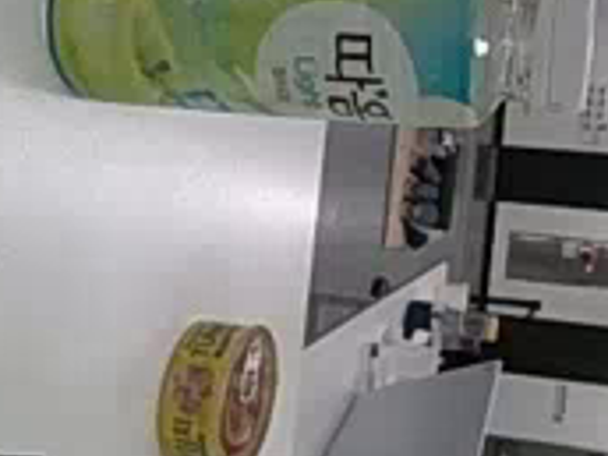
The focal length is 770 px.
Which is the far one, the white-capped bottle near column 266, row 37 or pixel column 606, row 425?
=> Pixel column 606, row 425
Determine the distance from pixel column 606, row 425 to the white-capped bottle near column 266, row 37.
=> 429.0 inches
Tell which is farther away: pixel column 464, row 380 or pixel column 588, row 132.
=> Pixel column 588, row 132
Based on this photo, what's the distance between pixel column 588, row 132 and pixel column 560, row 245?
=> 63.2 inches
